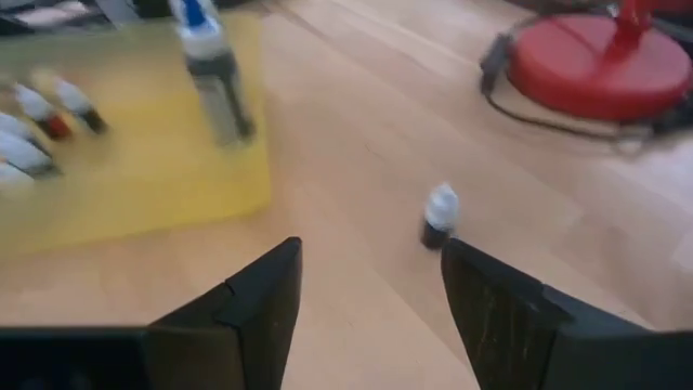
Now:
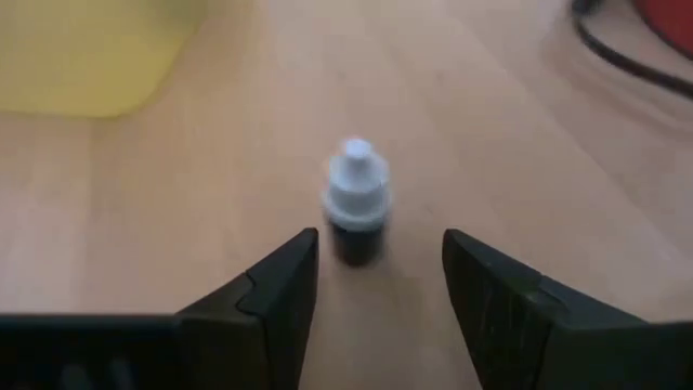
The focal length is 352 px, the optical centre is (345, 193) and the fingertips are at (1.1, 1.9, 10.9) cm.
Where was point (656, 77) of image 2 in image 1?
[549, 125]
